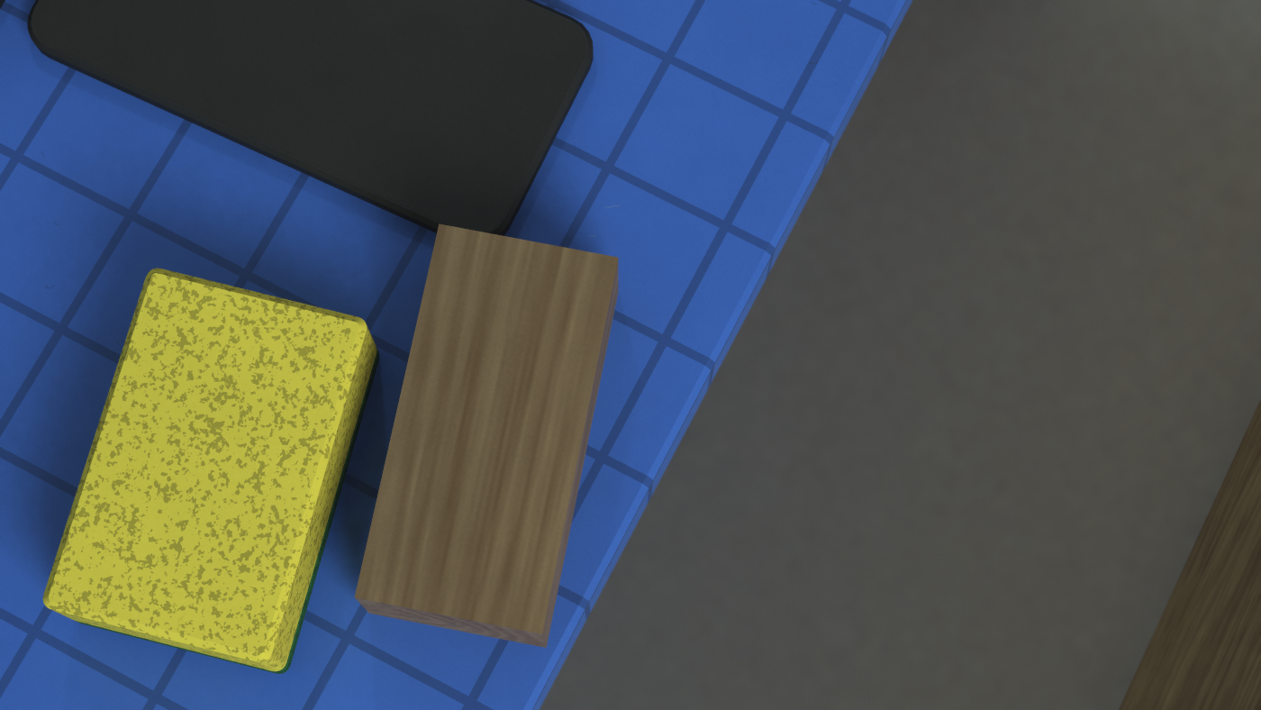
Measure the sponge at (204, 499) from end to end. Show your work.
Actual size: about 9.8 cm
Edge pixels: (163, 643), (264, 293)
Apparent size = sqrt((264 - 163)^2 + (643 - 293)^2) = 364 px
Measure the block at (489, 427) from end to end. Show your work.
Actual size: about 10.8 cm
Edge pixels: (449, 628), (527, 240)
Apparent size = sqrt((527 - 449)^2 + (628 - 240)^2) = 396 px
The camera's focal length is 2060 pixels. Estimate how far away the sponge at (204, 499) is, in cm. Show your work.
Depth = focal length * actual size / apparent size = 2060 * 9.8 / 364 = 55.5 cm
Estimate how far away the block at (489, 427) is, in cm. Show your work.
Depth = focal length * actual size / apparent size = 2060 * 10.8 / 396 = 56.2 cm
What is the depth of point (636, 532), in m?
1.504
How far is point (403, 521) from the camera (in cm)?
55.2
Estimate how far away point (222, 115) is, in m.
0.607
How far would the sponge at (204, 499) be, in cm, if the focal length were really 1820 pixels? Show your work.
Depth = focal length * actual size / apparent size = 1820 * 9.8 / 364 = 49.0 cm
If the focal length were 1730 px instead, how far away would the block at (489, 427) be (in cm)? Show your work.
Depth = focal length * actual size / apparent size = 1730 * 10.8 / 396 = 47.2 cm
